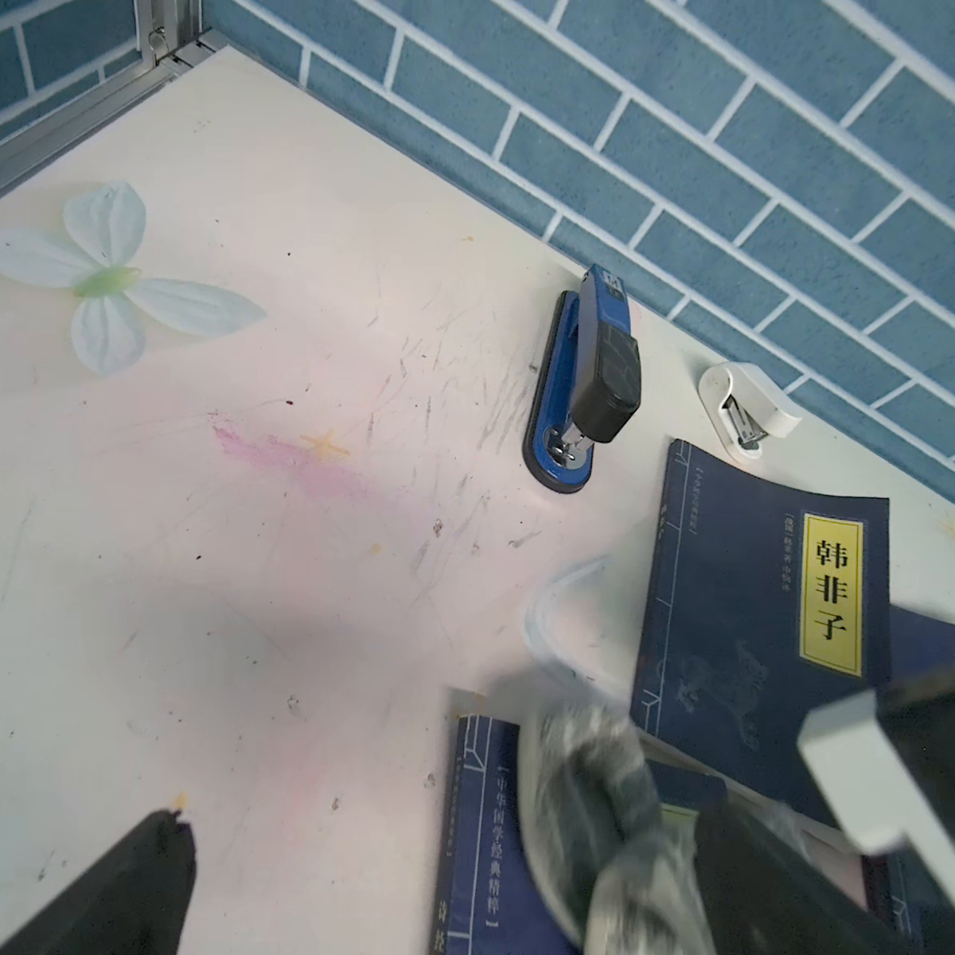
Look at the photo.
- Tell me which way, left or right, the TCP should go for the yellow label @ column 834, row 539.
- Right.
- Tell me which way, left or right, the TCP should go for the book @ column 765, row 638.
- Right.
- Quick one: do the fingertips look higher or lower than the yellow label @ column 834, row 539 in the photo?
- Lower.
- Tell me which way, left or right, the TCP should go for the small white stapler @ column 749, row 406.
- Right.
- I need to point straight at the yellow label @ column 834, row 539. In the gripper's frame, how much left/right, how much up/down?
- 0.229 meters right, 0.067 meters down.
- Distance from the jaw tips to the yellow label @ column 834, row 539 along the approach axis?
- 0.209 meters.
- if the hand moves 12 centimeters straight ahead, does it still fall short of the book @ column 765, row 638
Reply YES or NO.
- YES.
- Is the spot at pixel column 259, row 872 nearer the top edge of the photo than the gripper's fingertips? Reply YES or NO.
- NO.
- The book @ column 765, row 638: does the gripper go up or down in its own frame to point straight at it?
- Down.
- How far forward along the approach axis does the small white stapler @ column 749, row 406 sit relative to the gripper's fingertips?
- 0.281 meters.
